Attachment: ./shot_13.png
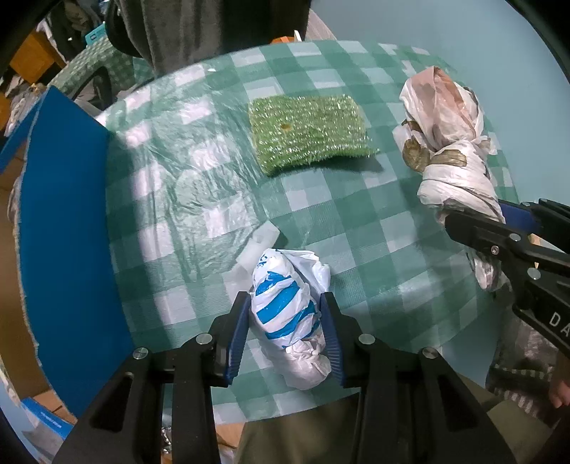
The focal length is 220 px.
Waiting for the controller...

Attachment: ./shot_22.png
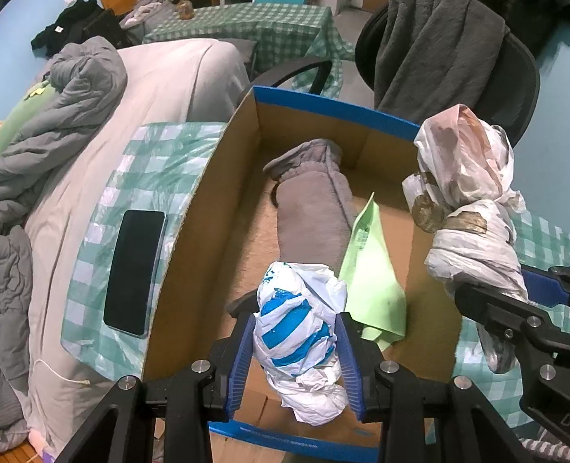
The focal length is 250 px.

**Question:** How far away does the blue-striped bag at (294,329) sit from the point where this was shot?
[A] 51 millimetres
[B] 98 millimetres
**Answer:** B

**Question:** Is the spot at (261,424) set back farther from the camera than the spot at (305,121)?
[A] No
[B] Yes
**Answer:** A

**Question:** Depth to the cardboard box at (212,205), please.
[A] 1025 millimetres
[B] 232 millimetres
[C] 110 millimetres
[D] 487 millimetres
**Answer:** B

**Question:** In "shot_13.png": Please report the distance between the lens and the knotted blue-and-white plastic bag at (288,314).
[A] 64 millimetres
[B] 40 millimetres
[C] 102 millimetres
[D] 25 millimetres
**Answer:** C

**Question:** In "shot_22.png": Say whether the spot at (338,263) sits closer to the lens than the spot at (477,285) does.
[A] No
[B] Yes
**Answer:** A

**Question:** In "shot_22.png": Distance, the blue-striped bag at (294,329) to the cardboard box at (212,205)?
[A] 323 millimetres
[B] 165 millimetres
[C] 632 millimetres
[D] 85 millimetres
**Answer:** B

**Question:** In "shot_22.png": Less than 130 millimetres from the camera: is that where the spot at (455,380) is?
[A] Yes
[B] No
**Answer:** A

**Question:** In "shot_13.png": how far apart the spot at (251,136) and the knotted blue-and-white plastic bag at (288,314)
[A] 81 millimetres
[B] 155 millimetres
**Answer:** B

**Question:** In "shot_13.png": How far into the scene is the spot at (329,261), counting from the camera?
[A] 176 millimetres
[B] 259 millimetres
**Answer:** A

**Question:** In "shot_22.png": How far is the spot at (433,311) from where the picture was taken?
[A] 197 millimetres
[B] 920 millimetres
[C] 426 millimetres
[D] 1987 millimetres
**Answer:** A

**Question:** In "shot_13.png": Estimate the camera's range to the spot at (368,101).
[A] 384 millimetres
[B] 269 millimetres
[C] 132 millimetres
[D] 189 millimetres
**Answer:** D

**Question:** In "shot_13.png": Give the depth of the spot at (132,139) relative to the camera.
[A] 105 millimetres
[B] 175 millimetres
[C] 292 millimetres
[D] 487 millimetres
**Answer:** B

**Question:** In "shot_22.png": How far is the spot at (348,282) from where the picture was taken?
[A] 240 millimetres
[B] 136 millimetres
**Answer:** A

